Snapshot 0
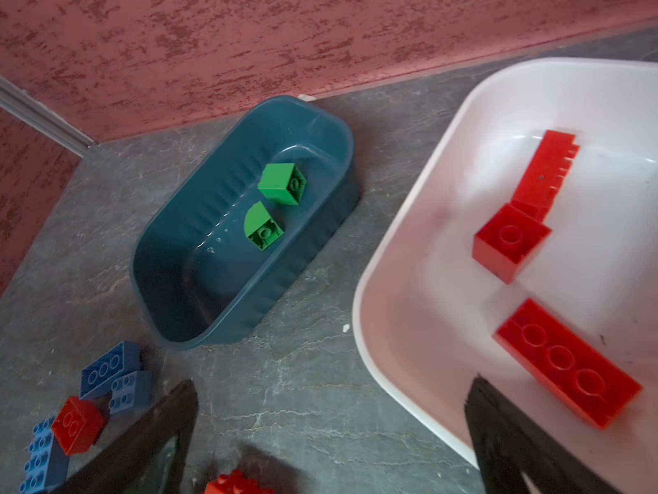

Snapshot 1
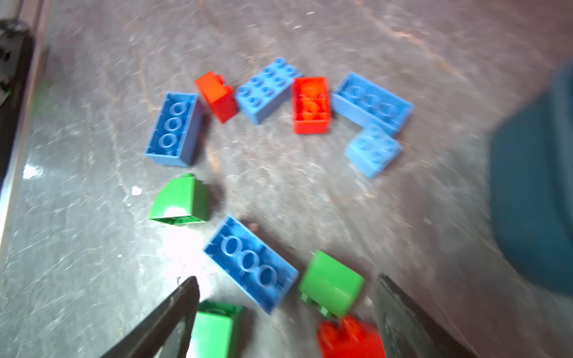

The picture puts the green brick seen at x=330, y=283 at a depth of one hundred thirty-three millimetres.
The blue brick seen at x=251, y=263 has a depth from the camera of one hundred fifty millimetres.
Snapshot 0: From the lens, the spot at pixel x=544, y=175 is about one hundred ninety-nine millimetres away.
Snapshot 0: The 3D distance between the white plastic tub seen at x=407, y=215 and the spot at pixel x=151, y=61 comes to four hundred sixty-two millimetres.
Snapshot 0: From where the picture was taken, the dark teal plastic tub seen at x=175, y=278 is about three hundred twenty-three millimetres away.
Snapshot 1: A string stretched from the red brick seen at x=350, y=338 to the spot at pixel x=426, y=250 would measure ninety-one millimetres.
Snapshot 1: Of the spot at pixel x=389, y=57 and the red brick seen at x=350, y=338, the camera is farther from the spot at pixel x=389, y=57.
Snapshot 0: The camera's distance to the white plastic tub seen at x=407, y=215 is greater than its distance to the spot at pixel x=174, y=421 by one hundred ten millimetres.
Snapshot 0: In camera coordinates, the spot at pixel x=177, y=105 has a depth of four hundred ninety millimetres.
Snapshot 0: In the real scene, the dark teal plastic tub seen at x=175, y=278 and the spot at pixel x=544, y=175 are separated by three hundred sixty-five millimetres, point to point.
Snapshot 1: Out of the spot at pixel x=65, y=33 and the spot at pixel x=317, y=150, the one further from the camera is the spot at pixel x=65, y=33.
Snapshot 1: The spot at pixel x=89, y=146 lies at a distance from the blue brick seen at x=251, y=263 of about two hundred four millimetres.
